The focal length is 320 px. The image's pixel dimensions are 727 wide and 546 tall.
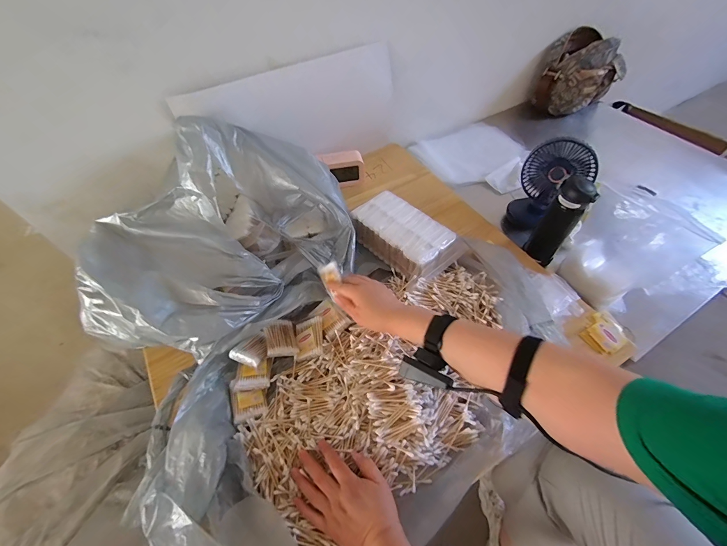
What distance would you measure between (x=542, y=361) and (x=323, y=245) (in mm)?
428

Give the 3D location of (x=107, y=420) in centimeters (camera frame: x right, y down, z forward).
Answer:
(-68.6, 39.5, 86.8)

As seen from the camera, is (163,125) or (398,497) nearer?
(398,497)

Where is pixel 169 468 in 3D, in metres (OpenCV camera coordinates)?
(-0.261, 0.263, 0.436)

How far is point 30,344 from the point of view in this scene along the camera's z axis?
123.7cm

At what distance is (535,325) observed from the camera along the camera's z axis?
551mm

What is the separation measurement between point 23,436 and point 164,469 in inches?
31.07

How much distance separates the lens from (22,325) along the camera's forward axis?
126.3 cm

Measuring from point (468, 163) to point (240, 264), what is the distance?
0.75m

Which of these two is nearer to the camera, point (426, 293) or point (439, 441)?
point (439, 441)

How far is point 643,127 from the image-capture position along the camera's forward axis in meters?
1.12

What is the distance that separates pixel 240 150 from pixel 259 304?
1.051 ft

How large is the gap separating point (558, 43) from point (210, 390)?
1.45 metres

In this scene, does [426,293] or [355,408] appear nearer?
[355,408]

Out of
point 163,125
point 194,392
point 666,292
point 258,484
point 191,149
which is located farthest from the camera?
point 666,292

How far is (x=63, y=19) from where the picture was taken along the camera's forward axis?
0.52 metres

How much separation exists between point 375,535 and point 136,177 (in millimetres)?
772

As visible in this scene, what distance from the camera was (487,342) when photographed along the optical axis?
0.40 meters

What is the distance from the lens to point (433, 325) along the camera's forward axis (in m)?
0.45

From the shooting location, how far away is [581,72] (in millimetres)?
1090

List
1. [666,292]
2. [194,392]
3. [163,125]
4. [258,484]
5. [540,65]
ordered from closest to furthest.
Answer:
[258,484] → [194,392] → [163,125] → [666,292] → [540,65]

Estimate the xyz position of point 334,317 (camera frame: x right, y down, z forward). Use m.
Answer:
(-0.055, 0.084, 0.608)

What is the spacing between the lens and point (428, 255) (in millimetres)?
623
